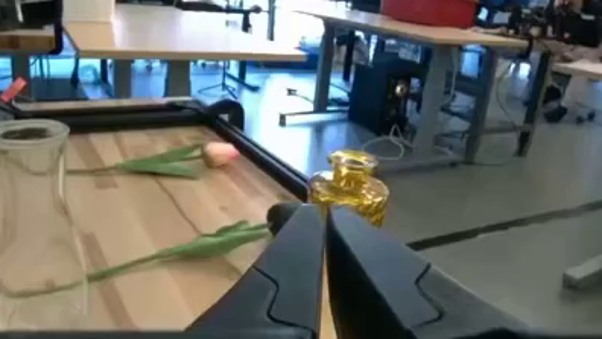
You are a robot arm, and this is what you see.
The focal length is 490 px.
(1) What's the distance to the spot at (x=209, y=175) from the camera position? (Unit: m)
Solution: 0.62
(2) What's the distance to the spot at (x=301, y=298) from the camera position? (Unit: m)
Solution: 0.07
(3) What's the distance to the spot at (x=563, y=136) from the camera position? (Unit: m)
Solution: 4.21
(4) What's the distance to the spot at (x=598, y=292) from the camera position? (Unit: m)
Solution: 2.05
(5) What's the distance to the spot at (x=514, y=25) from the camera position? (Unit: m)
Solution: 3.34
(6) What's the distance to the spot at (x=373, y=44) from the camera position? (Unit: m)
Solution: 3.95
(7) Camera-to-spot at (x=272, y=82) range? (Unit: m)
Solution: 4.89
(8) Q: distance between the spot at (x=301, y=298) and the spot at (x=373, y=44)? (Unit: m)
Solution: 4.05
